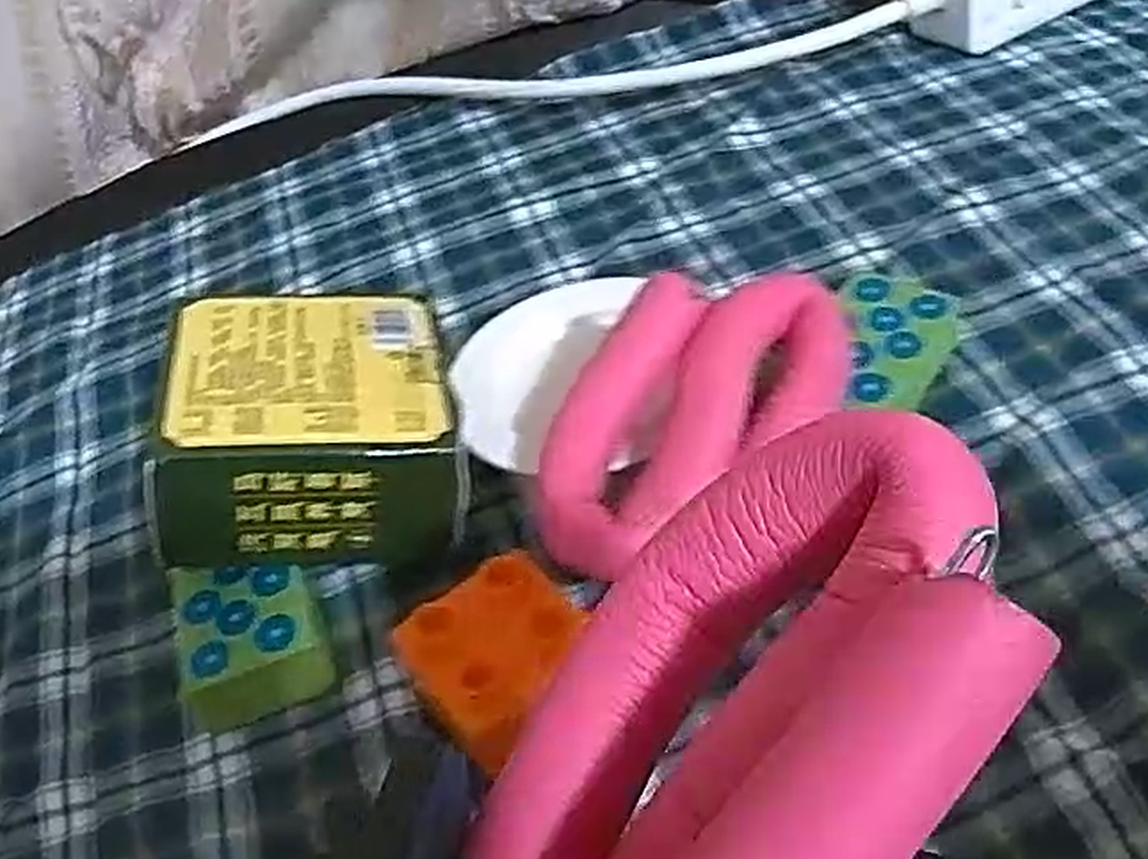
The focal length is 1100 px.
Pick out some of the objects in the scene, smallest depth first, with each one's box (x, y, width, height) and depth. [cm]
orange toy block: [392, 551, 195, 228]; 19.6 cm
yellow and green box: [146, 293, 322, 274]; 21.4 cm

